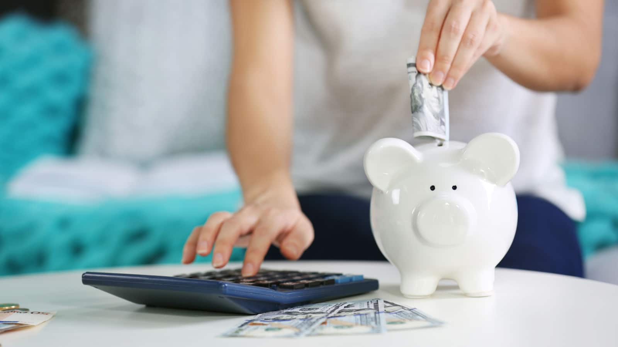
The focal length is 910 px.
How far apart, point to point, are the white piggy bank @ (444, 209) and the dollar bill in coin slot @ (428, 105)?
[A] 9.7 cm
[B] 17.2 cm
[A] 9.7 cm
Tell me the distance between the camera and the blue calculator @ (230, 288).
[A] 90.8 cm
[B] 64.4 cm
[B] 64.4 cm
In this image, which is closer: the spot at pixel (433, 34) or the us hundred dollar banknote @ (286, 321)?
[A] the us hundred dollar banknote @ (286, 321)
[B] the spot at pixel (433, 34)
[A] the us hundred dollar banknote @ (286, 321)
